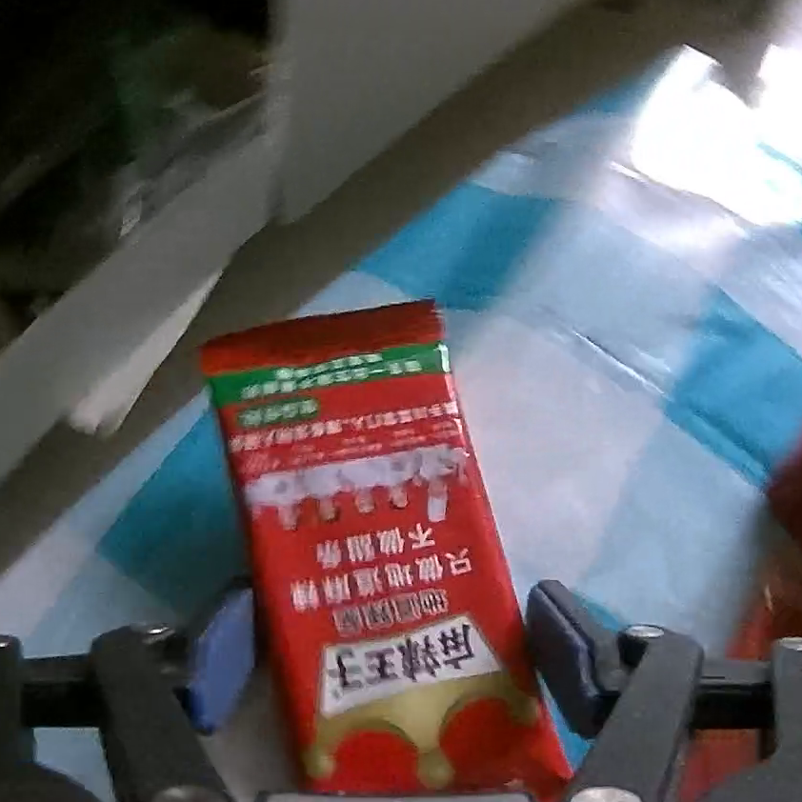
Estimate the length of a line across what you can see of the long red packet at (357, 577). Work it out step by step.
Physical span: about 4.9 cm
Edges: (260, 605), (497, 537)
Apparent span = sqrt((497 - 260)^2 + (605 - 537)^2) = 247 px
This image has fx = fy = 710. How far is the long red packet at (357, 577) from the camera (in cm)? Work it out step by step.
Distance = focal length * physical span / apparent span = 710 * 4.9 / 247 = 14.1 cm
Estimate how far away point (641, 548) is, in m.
0.173
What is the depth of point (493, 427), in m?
0.180
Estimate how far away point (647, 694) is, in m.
0.081
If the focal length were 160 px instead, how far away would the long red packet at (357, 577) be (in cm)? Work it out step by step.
Distance = focal length * physical span / apparent span = 160 * 4.9 / 247 = 3.2 cm
